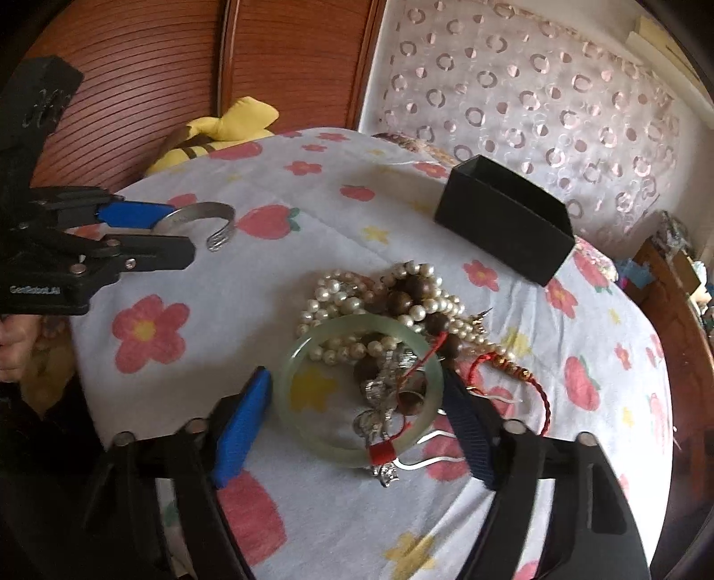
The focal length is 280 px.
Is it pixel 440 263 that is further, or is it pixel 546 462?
pixel 440 263

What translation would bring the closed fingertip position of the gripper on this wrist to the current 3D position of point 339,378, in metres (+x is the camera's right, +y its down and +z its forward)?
(-0.009, 0.001, 0.001)

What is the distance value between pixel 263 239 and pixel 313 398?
12.2cm

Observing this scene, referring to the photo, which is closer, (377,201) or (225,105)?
(377,201)

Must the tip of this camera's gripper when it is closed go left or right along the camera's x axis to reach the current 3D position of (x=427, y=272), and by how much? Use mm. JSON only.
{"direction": "right", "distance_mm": 38}

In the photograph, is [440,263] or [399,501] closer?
[399,501]

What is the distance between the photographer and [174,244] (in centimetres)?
11.7

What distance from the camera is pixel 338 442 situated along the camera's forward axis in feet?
0.36

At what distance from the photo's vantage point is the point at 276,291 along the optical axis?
0.522 feet

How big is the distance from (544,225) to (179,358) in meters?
0.27

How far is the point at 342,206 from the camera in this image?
235 mm

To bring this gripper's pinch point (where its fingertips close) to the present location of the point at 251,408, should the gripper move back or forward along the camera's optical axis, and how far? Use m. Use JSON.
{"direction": "back", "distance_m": 0.039}

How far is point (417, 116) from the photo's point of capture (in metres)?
1.74

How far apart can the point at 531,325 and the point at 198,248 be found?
9.98 inches

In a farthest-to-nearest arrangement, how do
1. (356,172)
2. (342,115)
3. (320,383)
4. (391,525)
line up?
(342,115) → (356,172) → (320,383) → (391,525)

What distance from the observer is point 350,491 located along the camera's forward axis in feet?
0.31

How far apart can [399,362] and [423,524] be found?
0.08 meters

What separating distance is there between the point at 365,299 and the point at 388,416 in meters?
0.07

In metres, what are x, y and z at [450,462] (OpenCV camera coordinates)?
(0.045, 0.076, 0.109)

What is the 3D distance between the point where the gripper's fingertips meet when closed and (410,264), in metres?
0.07

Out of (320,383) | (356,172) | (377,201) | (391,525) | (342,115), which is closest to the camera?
(391,525)

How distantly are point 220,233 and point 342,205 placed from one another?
0.12 meters

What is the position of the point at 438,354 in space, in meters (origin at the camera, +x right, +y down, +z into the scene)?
(0.043, 0.028, 0.137)

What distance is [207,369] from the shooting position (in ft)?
0.39

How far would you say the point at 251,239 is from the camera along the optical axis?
187 mm

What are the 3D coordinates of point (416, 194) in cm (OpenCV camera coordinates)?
(6.7, -11.7, 28.1)

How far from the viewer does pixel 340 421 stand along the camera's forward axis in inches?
4.58
